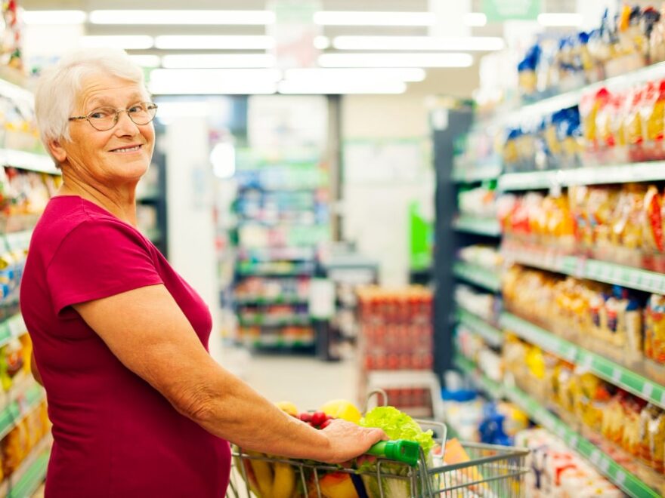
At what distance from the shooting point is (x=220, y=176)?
9297 mm

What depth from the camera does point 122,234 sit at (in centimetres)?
153

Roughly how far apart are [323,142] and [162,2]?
16.5 feet

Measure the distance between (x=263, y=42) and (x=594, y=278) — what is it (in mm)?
9270

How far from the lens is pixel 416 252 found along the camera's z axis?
13094mm

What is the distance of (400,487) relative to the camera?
169 cm

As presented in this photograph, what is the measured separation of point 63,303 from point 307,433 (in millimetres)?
574

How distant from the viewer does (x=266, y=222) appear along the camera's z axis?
10.2 m

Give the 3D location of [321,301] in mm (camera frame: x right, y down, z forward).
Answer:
(-129, 616, 8914)

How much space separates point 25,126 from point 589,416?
2626 mm

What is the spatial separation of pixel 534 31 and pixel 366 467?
153 inches

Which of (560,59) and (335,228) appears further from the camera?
(335,228)

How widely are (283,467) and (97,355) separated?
0.54 meters

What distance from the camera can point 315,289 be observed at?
29.3 feet

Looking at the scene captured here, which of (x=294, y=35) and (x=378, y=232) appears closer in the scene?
(x=294, y=35)

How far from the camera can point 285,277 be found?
1039 cm

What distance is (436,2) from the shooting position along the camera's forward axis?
6523 millimetres

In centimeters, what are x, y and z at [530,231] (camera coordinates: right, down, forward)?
(100, -9, 383)

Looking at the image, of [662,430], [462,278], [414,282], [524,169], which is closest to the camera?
[662,430]

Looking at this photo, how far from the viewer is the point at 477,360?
521 cm

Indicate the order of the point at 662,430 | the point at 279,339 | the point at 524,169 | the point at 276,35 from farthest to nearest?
the point at 279,339, the point at 276,35, the point at 524,169, the point at 662,430

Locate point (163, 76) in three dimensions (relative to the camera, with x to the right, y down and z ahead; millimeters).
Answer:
(-3035, -3103, 13648)

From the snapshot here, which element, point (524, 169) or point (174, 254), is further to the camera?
point (174, 254)
